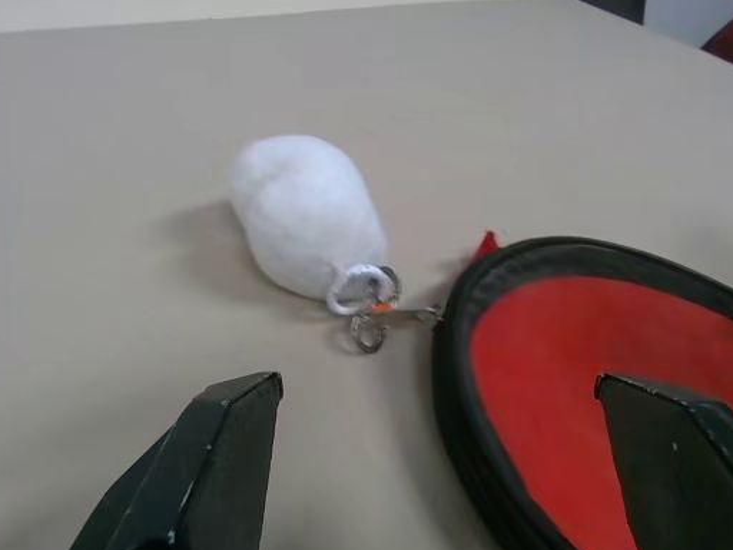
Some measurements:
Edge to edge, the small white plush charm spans four centimetres.
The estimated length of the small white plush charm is six centimetres.
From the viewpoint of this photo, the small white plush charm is eighteen centimetres away.
